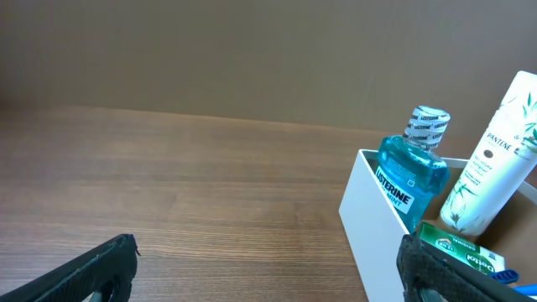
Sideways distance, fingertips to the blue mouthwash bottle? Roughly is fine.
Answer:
138 millimetres to the right
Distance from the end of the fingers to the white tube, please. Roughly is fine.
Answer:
approximately 309 millimetres
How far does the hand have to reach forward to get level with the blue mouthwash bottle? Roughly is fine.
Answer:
approximately 154 millimetres
